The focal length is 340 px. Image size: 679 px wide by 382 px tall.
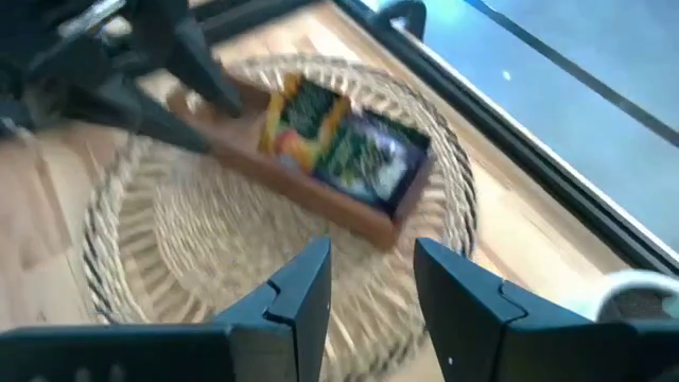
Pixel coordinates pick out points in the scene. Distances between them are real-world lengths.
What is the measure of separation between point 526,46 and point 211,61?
75.33 inches

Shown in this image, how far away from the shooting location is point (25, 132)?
382 millimetres

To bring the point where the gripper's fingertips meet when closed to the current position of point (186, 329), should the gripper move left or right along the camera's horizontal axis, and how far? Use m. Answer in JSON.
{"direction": "left", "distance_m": 0.027}

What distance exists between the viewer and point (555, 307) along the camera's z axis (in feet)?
0.212

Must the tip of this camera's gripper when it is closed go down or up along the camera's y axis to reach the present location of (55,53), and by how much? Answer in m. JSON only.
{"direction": "up", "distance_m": 0.074}

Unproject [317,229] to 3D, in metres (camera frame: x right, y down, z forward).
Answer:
(-0.026, 0.036, 0.318)

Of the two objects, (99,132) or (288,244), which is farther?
(99,132)

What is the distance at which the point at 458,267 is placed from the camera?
3.25 inches

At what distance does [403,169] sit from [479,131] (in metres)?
0.148

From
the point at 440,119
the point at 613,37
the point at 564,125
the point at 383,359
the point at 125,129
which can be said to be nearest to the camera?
the point at 125,129

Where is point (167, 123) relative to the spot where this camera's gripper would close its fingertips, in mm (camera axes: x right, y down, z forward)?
(-102, -53, 65)

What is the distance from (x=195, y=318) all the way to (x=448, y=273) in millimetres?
266

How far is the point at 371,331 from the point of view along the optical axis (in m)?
0.275

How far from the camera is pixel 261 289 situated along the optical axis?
0.070 m

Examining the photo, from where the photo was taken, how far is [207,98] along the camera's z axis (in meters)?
0.205

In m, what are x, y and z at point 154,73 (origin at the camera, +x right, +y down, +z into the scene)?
(-0.241, -0.147, 0.427)

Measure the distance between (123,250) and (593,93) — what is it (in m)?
1.882

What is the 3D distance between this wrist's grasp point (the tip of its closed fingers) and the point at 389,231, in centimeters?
17.2

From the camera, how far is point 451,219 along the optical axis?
32.0 centimetres

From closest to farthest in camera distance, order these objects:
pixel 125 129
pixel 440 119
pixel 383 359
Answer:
pixel 125 129
pixel 383 359
pixel 440 119

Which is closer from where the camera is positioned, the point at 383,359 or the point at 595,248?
the point at 383,359

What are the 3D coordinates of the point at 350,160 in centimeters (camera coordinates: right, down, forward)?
(0.3, -2.5, 28.4)

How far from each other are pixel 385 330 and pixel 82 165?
0.355 metres

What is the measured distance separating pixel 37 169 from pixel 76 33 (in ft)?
1.015

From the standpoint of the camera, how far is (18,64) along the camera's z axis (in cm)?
13.2

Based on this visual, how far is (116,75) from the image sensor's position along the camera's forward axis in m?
0.159

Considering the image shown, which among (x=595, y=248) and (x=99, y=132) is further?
(x=99, y=132)
